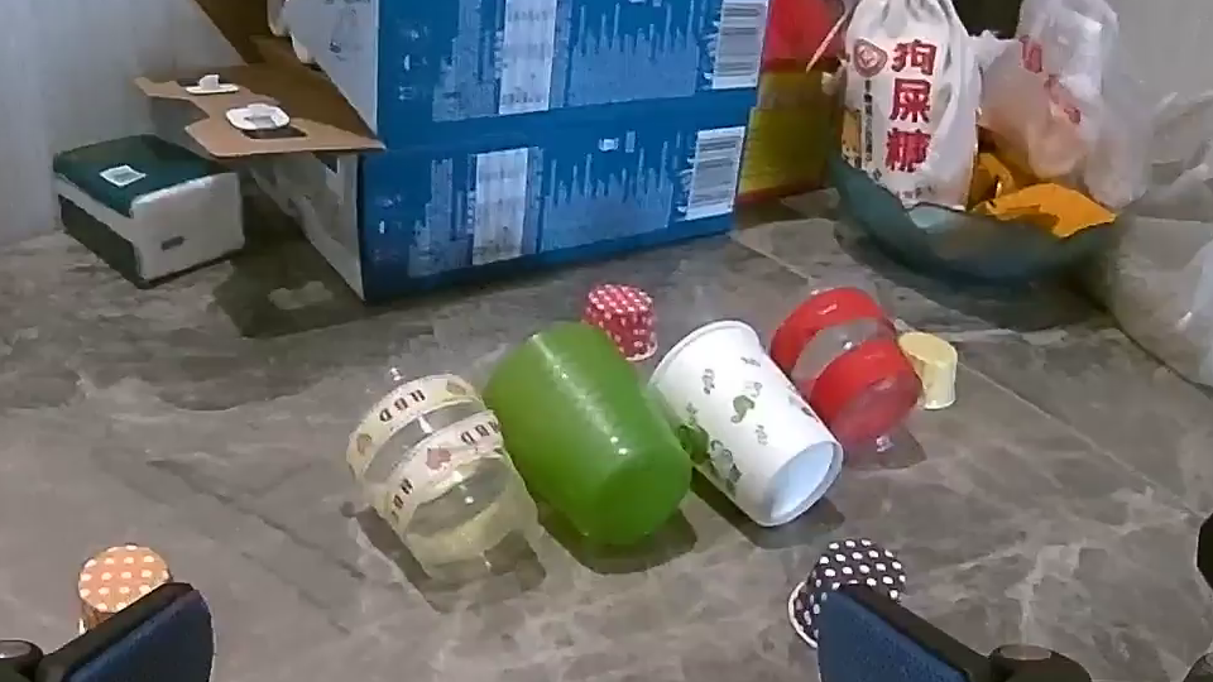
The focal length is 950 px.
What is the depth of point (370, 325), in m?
0.564
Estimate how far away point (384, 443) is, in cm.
37.7
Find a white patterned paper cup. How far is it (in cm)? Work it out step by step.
Position in the image: (748, 417)
Edge pixels: (681, 340), (807, 510)
Size in the image = √((807 - 681)² + (510 - 340)²) = 212 px
True size ≈ 9.8 cm
Depth = focal length · true size / size in the image = 950 · 9.8 / 212 = 43.9 cm
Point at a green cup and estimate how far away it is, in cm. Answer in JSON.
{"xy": [590, 430], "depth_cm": 39.0}
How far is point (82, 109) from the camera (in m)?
0.650
